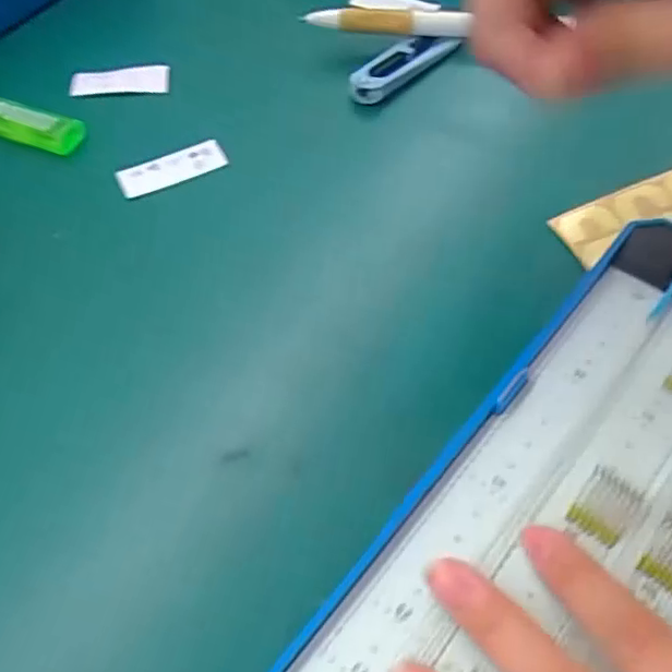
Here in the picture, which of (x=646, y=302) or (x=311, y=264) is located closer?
(x=646, y=302)

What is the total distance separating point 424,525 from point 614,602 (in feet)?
0.187

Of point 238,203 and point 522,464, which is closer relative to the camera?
point 522,464

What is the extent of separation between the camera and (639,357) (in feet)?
0.770

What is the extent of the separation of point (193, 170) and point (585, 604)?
23.2 centimetres

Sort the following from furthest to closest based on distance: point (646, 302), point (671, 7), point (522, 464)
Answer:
point (646, 302), point (522, 464), point (671, 7)

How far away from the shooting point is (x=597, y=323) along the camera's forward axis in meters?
0.245

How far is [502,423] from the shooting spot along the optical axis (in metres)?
0.223

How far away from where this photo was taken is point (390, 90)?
317 millimetres

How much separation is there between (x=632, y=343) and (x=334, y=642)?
0.479 ft

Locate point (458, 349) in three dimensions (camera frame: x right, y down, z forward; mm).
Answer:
(101, 11, 540)

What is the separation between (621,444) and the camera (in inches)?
8.53

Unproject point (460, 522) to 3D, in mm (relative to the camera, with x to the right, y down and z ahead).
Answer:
(39, 58, 205)

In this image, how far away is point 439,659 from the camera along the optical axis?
18.3cm

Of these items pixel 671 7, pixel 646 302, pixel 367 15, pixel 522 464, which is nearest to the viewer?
pixel 671 7

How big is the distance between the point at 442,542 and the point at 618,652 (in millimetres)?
56

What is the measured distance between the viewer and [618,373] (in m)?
0.231

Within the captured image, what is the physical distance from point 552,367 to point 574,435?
0.089 ft

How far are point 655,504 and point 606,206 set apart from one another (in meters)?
0.131

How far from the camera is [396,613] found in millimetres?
191

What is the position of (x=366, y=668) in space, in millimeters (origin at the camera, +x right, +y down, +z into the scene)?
(8, 92, 183)

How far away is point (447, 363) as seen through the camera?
1.795ft

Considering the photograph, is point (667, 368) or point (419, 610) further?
point (667, 368)
